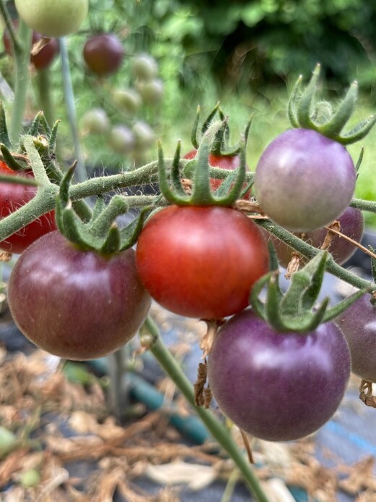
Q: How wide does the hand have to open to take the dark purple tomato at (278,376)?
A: 3.2 cm.
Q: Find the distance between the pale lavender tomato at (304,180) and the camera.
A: 16.8 cm.
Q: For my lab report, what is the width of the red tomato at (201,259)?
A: 3.1 cm.
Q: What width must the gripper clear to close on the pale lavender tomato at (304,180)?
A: 2.2 cm.
